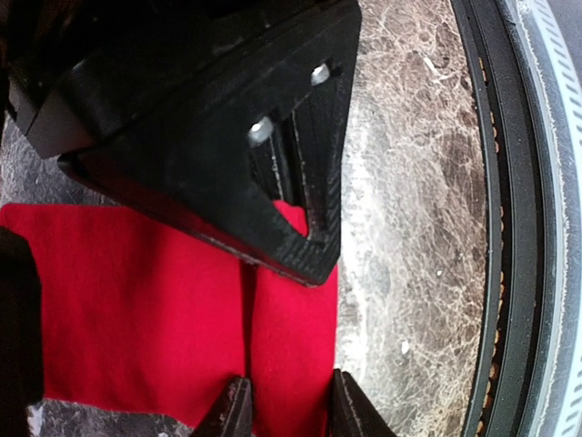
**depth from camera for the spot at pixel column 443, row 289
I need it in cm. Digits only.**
11.9

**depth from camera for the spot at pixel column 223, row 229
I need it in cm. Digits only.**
5.0

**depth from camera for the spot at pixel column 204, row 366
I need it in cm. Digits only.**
9.5

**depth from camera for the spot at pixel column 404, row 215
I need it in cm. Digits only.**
12.0

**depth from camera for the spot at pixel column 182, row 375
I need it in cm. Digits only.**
9.4

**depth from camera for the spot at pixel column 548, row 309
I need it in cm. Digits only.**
12.4

